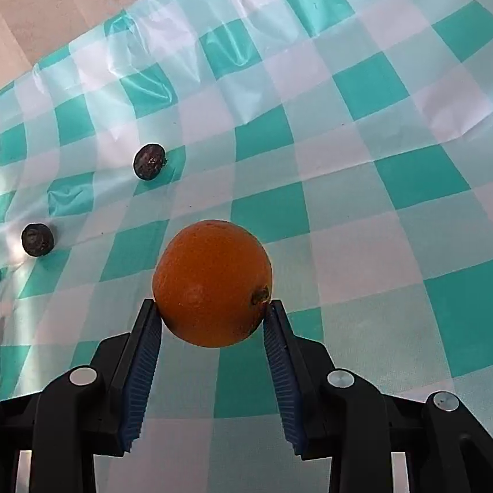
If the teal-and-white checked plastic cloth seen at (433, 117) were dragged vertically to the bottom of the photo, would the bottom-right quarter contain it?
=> yes
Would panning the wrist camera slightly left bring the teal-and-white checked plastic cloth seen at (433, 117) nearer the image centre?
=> no
